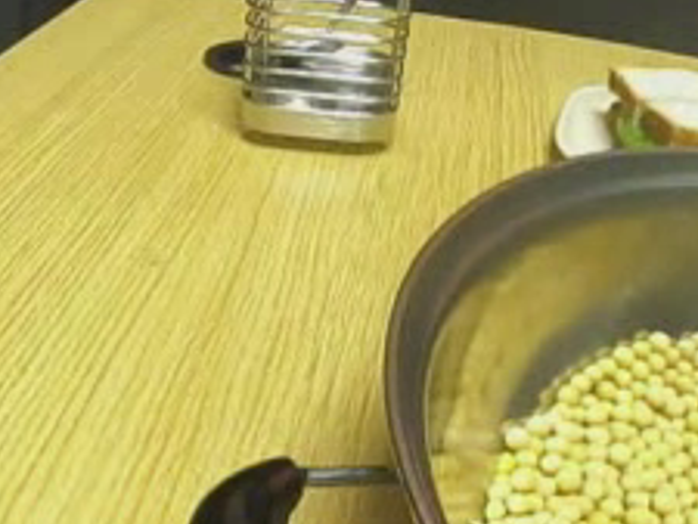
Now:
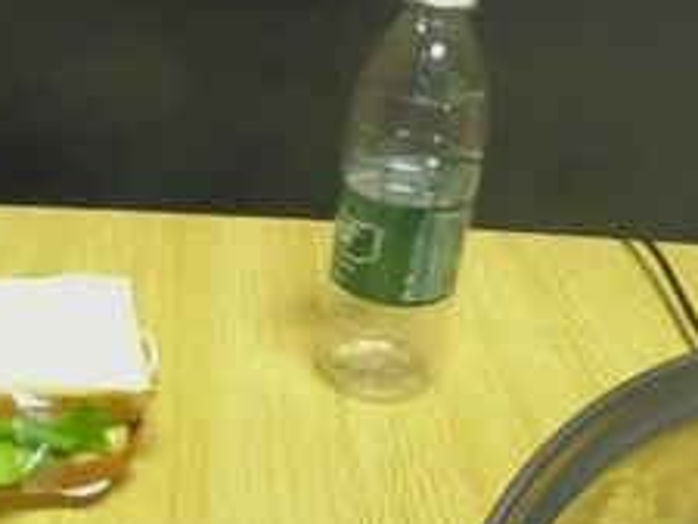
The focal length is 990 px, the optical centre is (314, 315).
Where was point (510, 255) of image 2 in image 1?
out of view
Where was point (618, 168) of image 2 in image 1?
out of view
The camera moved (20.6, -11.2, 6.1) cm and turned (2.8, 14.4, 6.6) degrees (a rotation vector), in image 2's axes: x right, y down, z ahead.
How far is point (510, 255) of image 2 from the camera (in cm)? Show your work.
Match in image 1: out of view, so can't triangulate
Estimated depth ≈ 63.7 cm
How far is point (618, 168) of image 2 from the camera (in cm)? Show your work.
Match in image 1: out of view, so can't triangulate
Estimated depth ≈ 69.0 cm
